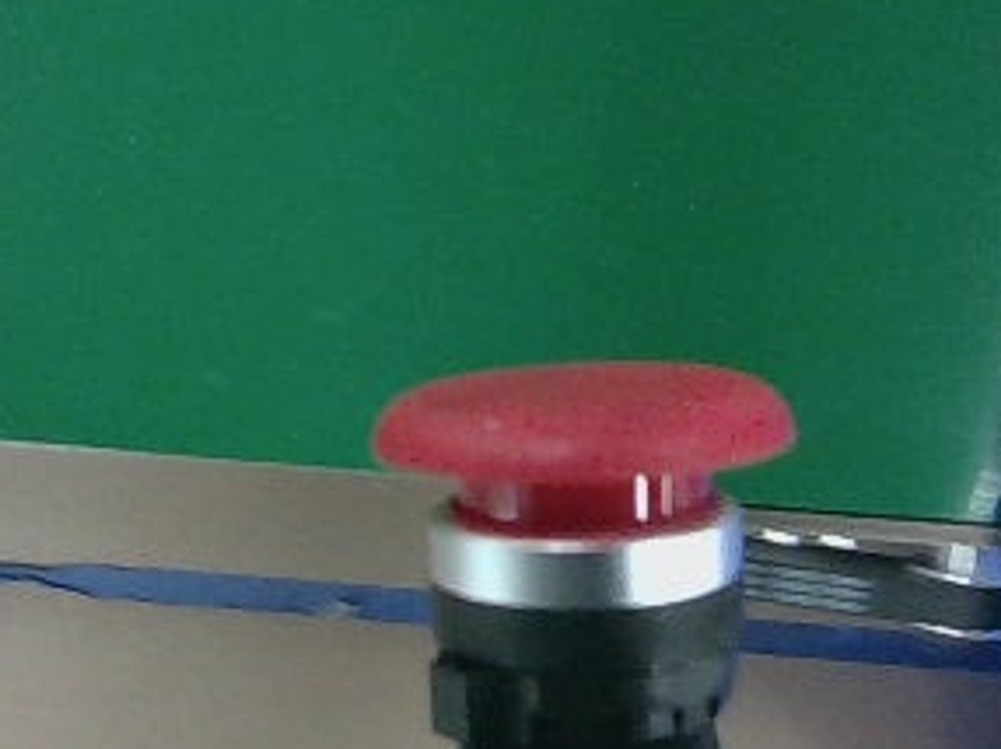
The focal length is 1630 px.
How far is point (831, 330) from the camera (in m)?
0.372
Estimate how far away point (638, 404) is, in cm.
16.0
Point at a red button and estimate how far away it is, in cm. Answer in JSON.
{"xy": [593, 446], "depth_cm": 15.4}
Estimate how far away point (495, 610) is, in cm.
15.5
